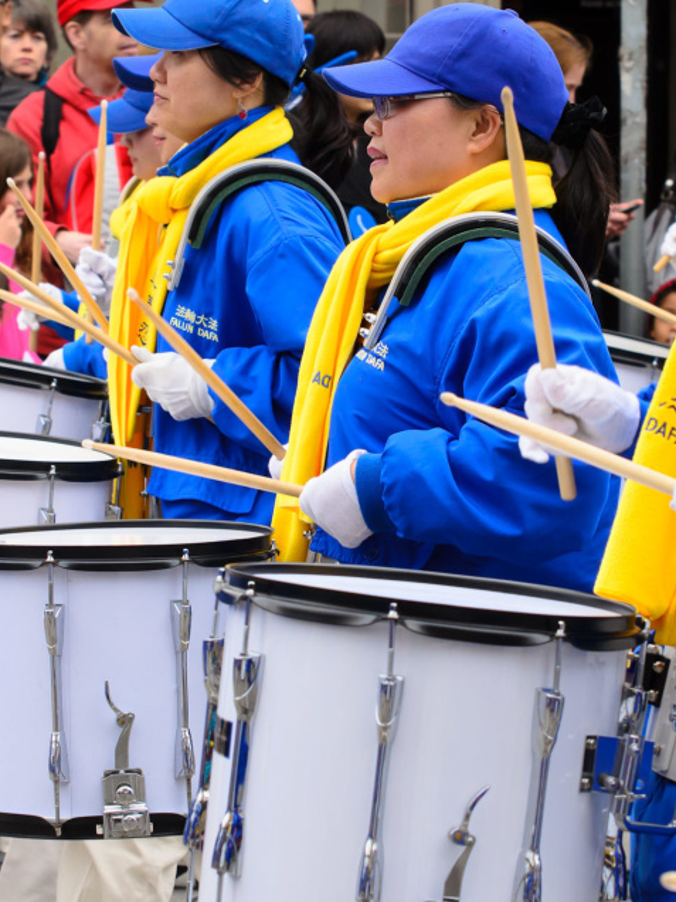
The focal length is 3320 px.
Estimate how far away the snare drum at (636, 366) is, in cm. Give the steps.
Edges: (607, 347), (669, 347)
Physical size: about 16.1 cm
Apparent size = 669 - 607 = 62 px
Distance = focal length * physical size / apparent size = 3320 * 16.1 / 62 = 862.1 cm
